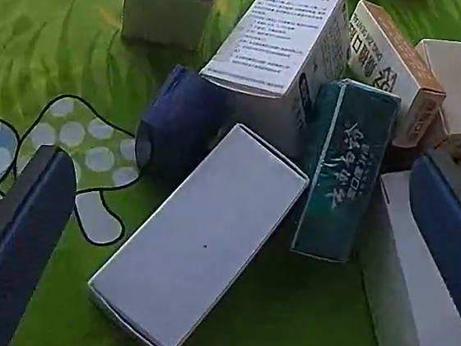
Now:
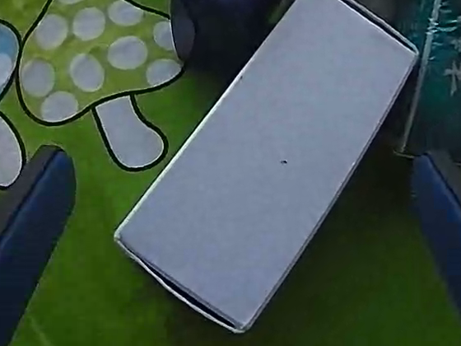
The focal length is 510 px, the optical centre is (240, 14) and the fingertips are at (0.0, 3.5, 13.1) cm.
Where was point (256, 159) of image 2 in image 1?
[186, 242]
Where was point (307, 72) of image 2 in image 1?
[228, 185]
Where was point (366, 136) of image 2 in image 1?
[266, 232]
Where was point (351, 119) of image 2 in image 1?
[256, 220]
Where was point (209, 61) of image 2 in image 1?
[160, 173]
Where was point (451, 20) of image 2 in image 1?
[335, 158]
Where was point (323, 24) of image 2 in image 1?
[243, 155]
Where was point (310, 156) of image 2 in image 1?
[224, 243]
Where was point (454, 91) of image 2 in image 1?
[334, 208]
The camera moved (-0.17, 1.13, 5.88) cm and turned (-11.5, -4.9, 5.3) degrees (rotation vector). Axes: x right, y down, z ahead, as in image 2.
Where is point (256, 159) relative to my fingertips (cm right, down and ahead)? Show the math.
Match in image 1: (186, 242)
Lens distortion: too large to triangulate
Depth ≈ 11.1 cm
Right of the camera = (x - centre x) · depth / focal length = (256 - 240) · 11.1 / 510 = 0.3 cm
Down from the camera = (y - centre y) · depth / focal length = (159 - 14) · 11.1 / 510 = 3.2 cm
Offset = (right, down, depth) - fingertips = (0.3, 3.2, 11.1) - (0.0, 3.5, 13.1) = (0.3, -0.3, -2.0) cm
Is that point where the fingertips would close? yes
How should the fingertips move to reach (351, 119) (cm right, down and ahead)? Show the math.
Match in image 1: (256, 220)
Lens distortion: noticeable, but triangulation still works here
With the camera's turn undone = (256, 220) rotated by (11.5, 4.9, -5.3) degrees = (311, 105)
Shift in x = 311 - 351 = -40 px
Pixels from centre = 311 - 240 = 71 px
Depth = (focal length · move right - pixels from centre · move ahead) / shift = (510 · (-0.17) - 71 · 5.88) / (-40) = (-86.7 - 417.48) / (-40) = -504.18 / (-40) = 12.6 cm
Right of the camera = (x - centre x) · depth / focal length = (351 - 240) · 12.6 / 510 = 2.7 cm
Down from the camera = (y - centre y) · depth / focal length = (119 - 14) · 12.6 / 510 = 2.6 cm
Offset = (right, down, depth) - fingertips = (2.7, 2.6, 12.6) - (0.0, 3.5, 13.1) = (2.7, -0.9, -0.5) cm
Is that point where the fingertips would close? maybe
